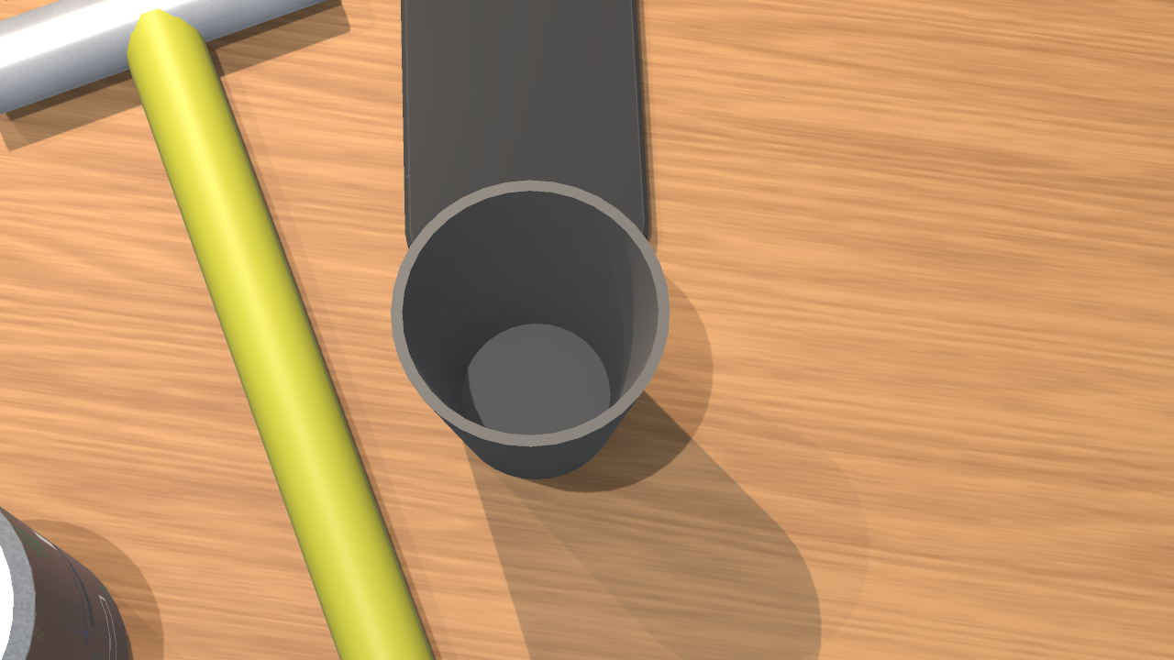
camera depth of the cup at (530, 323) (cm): 58.6
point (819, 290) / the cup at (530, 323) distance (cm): 9.0
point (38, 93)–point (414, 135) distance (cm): 11.7
